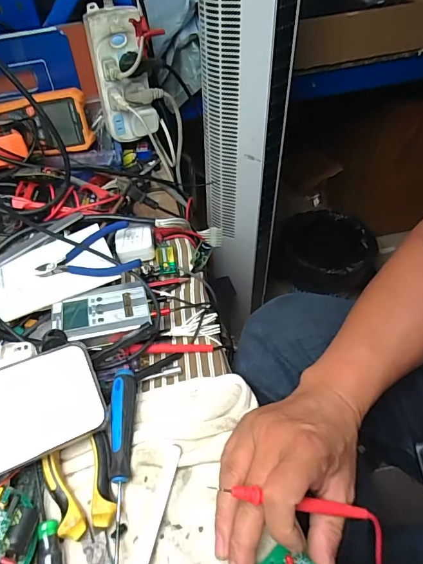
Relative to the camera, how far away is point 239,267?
33.22 inches

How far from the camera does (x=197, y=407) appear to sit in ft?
1.201

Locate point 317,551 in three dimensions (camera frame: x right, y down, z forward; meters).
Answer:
(0.069, 0.181, 0.291)

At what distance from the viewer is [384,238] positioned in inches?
58.20

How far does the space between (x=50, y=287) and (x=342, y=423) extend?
1.046 ft

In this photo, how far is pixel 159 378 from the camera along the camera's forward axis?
0.402 m

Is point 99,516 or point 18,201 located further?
point 18,201

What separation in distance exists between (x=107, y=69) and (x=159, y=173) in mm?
179

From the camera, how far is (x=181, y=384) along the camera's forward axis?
392mm

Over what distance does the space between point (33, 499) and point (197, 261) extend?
0.299m

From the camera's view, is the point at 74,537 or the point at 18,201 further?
the point at 18,201

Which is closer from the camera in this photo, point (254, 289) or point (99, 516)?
point (99, 516)

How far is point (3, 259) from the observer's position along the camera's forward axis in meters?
0.448

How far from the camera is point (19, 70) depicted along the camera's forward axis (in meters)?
0.510

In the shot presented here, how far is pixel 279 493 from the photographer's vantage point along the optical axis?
274 mm

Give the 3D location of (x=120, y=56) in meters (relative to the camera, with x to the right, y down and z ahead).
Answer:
(-0.131, -0.321, 0.513)

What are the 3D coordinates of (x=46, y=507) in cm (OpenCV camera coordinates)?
(-13.6, 17.9, 31.9)

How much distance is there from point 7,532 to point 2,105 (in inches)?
19.93

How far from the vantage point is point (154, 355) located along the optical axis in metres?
0.412

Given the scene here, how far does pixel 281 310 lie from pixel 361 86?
606 millimetres

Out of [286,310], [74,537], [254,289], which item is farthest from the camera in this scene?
[254,289]

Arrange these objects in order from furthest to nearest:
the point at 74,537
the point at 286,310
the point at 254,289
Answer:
the point at 254,289, the point at 286,310, the point at 74,537

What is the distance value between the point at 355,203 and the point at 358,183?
73 mm
